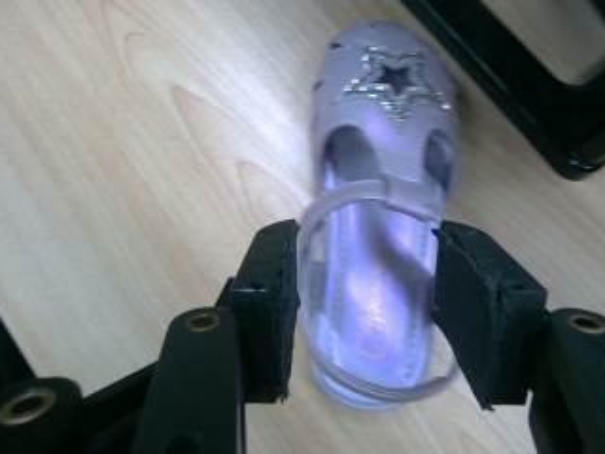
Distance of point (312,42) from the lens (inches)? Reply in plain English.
From the viewpoint of this photo, point (312,42) is 9.0in away.
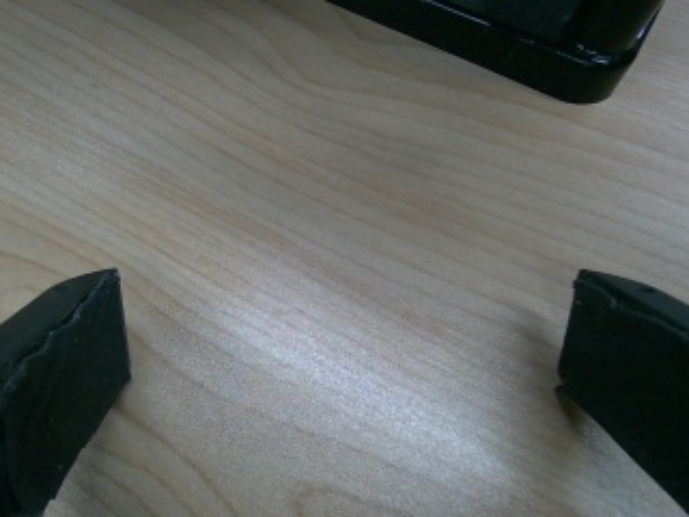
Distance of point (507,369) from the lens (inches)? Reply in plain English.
From the viewpoint of this photo, point (507,369) is 4.0in away.
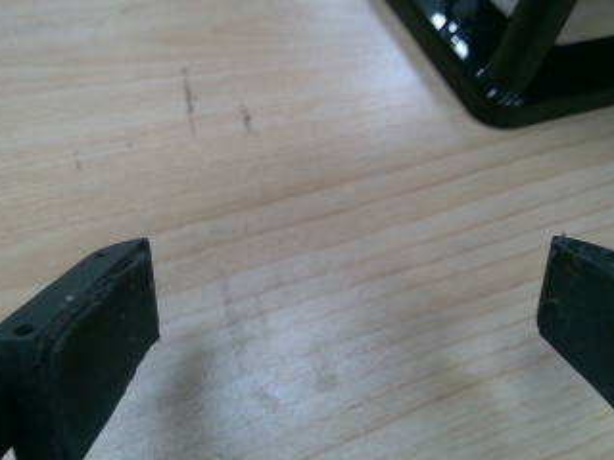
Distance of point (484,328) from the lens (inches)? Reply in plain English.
From the viewpoint of this photo, point (484,328) is 4.7in away.
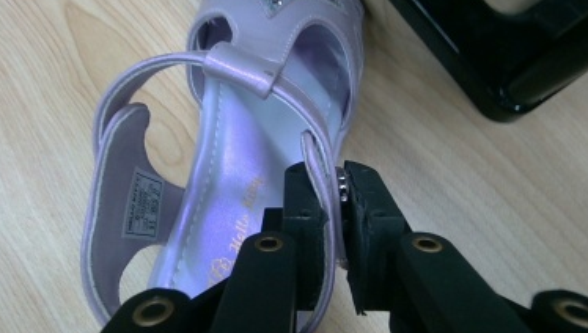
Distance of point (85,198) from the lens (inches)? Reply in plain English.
From the viewpoint of this photo, point (85,198) is 5.9in away.
